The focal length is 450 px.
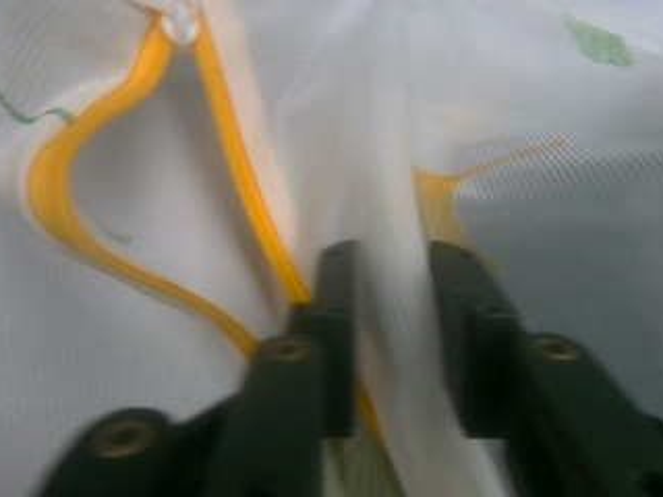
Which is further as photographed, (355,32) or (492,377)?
(355,32)

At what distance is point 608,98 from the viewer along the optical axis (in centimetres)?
18.0

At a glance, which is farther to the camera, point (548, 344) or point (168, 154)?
point (168, 154)

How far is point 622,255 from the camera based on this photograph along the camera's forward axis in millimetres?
155

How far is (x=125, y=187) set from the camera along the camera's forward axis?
12.8 cm

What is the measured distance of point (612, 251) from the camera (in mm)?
156

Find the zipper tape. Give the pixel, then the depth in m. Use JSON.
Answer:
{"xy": [241, 181], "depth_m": 0.126}

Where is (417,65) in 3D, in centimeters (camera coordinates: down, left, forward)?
(-6.9, -3.2, 16.8)

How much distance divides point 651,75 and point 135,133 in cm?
20.6

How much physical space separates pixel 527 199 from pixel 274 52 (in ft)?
0.322

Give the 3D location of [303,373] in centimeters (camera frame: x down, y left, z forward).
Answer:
(1.8, 0.4, 6.5)

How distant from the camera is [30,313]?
11.0 cm

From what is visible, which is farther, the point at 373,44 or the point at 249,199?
the point at 373,44

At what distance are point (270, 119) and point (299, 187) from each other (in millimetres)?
23

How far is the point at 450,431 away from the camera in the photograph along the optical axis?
0.307 feet

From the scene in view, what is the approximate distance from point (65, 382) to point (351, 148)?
0.308ft

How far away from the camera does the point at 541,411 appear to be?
6.0cm

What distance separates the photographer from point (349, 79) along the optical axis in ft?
0.468
